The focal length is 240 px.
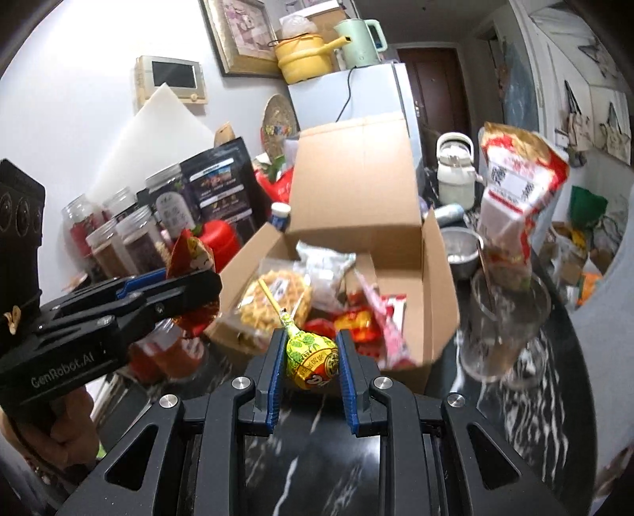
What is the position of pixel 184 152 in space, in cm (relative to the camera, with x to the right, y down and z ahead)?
(-30.7, -28.6, 48.0)

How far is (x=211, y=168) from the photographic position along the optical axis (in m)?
0.382

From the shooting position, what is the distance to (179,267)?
0.381ft

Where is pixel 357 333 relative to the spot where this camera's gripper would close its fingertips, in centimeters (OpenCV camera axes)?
(5.0, 3.3, 13.6)

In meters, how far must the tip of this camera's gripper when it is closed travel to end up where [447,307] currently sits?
0.121

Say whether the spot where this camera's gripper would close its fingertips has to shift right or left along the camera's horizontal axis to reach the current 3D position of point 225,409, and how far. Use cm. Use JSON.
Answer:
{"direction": "left", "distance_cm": 2.8}

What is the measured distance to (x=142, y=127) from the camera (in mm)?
365

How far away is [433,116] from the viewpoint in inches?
107.61

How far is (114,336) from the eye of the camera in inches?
2.51

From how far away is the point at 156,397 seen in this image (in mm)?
290

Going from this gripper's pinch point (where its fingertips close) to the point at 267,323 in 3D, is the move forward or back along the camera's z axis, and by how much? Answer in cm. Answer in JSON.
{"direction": "forward", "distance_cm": 13.2}

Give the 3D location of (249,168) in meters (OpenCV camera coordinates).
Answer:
(-0.113, -0.185, 0.401)

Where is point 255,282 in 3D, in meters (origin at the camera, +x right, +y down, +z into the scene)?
(-0.071, 0.015, 0.304)

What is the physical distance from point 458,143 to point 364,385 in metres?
0.612

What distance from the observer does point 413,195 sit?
34.8 cm

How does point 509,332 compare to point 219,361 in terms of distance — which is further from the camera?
point 219,361

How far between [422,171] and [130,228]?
0.693 metres

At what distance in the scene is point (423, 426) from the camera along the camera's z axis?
62 mm

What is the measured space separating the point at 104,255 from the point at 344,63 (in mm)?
1176

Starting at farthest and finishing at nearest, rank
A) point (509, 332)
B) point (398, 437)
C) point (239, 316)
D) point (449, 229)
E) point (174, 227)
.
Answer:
point (449, 229) → point (174, 227) → point (239, 316) → point (509, 332) → point (398, 437)

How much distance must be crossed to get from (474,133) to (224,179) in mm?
3774

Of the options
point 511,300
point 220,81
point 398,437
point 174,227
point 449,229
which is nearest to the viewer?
point 398,437

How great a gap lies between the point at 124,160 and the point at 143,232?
9.66 inches

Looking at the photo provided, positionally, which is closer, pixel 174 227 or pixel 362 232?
pixel 174 227

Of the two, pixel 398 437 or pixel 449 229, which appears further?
pixel 449 229

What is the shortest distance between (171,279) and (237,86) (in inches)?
34.77

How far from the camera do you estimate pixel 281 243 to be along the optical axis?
415 millimetres
